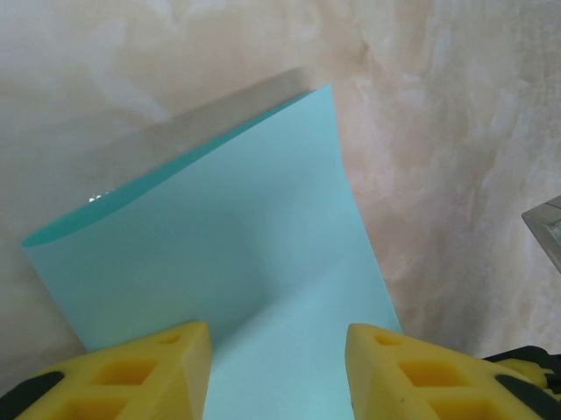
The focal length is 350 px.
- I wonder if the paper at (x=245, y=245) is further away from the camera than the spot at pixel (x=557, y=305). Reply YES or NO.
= NO.
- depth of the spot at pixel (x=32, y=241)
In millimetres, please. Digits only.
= 71
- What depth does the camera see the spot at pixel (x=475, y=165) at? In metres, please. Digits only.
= 0.185
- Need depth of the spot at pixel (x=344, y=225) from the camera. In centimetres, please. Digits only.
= 12.7
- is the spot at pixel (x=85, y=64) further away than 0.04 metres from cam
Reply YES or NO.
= YES.
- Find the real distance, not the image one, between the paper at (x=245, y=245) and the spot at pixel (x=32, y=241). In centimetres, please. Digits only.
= 5.2
